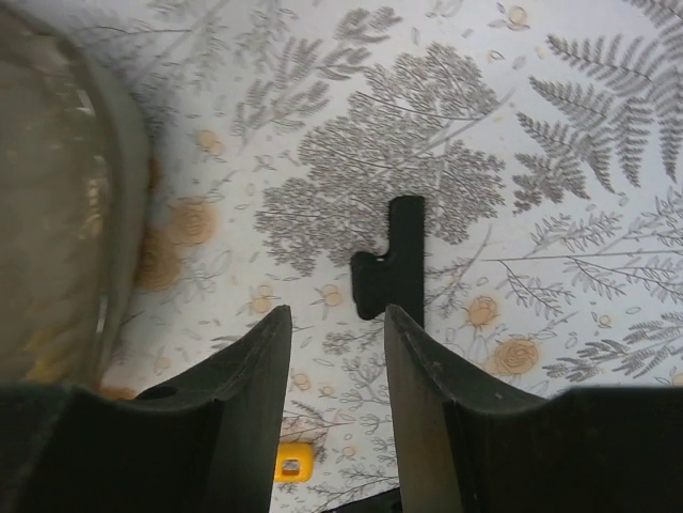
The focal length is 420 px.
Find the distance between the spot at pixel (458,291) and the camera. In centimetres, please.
25.6 cm

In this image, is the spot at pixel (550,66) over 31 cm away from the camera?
No

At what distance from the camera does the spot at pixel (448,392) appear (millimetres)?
75 mm

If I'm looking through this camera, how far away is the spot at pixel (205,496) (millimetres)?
64 mm

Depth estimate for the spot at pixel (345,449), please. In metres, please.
0.305 m

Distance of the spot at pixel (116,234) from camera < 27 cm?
Yes

